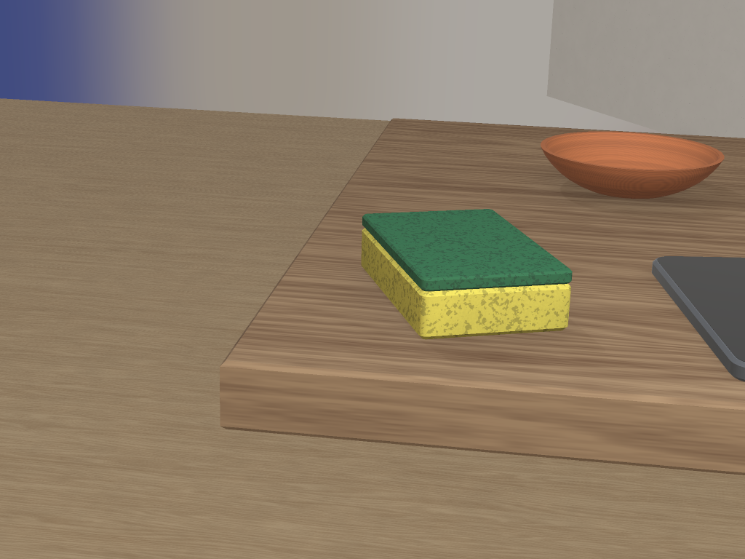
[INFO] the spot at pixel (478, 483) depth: 88.0 inches
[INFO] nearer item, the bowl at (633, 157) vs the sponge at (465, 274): The sponge
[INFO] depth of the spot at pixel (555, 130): 38.8 inches
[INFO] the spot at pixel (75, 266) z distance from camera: 130.9 inches
